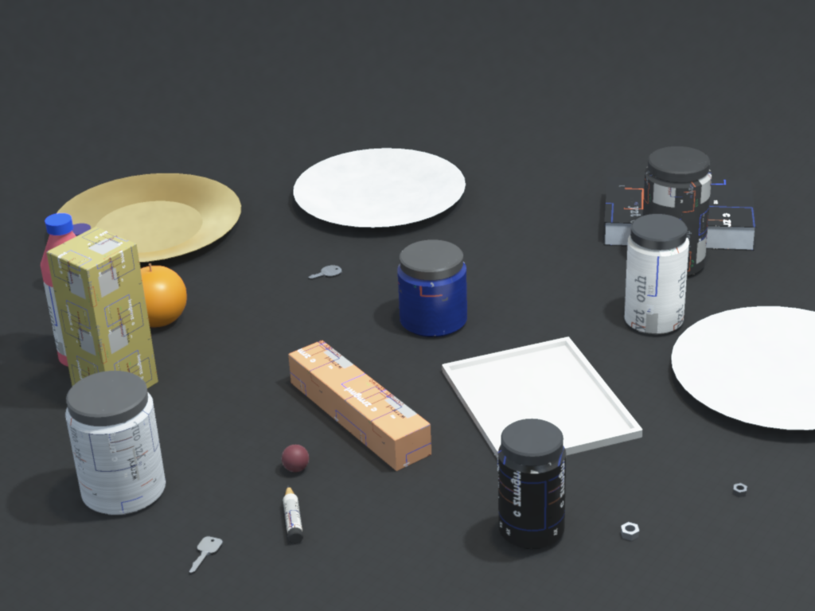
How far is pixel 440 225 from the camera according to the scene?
203.0 centimetres

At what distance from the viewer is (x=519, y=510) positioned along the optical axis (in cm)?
142.7

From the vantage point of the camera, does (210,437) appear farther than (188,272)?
No

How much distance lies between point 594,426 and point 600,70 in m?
1.005

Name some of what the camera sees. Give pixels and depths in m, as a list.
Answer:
- ball (295, 458): 1.558 m
- marker (292, 517): 1.489 m

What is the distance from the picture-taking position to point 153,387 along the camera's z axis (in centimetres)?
172.2

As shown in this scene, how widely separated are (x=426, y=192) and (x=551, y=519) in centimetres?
77.3

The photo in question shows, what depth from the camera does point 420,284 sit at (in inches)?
68.83

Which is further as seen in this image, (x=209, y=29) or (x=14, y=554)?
(x=209, y=29)

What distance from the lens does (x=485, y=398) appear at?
1.672 m

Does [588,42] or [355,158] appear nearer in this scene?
[355,158]

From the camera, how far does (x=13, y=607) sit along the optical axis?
1415 millimetres

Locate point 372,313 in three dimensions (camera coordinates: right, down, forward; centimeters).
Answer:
(-4.3, 1.0, 184.1)

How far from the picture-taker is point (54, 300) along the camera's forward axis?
5.642 ft

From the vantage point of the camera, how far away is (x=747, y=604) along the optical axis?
1.379m

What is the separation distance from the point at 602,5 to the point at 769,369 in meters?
1.207

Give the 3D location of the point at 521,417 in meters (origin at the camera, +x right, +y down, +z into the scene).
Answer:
(0.126, 0.124, 1.638)

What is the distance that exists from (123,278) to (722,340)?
0.696m
